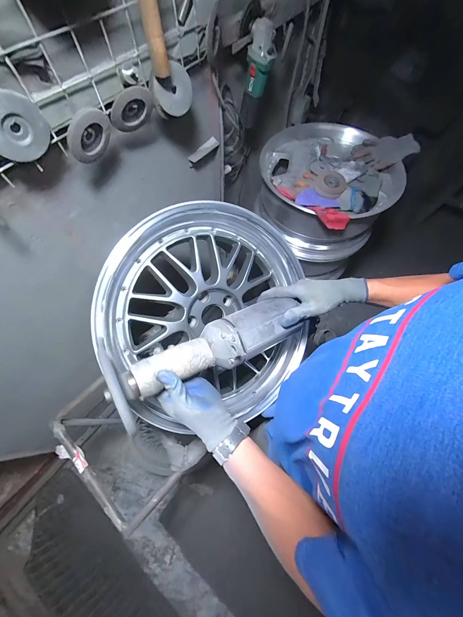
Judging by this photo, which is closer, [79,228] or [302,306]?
[302,306]

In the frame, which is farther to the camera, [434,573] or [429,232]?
[429,232]

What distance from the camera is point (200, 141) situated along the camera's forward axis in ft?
2.417

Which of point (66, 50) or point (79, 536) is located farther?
point (79, 536)

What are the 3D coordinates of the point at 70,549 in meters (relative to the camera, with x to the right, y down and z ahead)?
(-0.702, 1.051, 1.045)

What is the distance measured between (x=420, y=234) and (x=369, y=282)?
1.673 m

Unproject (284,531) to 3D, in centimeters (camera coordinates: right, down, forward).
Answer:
(7.0, 29.7, 31.9)

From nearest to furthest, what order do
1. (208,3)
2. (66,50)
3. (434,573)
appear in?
(434,573)
(66,50)
(208,3)

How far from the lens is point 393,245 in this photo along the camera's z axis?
1766 mm

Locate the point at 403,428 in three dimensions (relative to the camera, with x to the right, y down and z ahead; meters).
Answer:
(0.129, 0.090, 0.180)

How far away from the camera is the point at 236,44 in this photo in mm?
604

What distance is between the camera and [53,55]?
377 mm

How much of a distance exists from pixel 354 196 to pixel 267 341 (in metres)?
0.643

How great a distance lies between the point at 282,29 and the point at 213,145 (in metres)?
0.346

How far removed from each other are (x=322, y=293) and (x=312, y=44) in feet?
3.325

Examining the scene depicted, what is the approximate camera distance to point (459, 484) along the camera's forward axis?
140 mm

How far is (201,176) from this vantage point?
78.8 cm

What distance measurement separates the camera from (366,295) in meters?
0.445

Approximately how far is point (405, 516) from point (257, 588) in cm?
130.7

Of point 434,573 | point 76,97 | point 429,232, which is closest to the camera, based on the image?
point 434,573

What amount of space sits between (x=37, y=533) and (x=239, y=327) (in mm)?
1399

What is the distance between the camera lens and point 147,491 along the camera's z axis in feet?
3.681

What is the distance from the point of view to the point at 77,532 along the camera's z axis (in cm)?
108.1
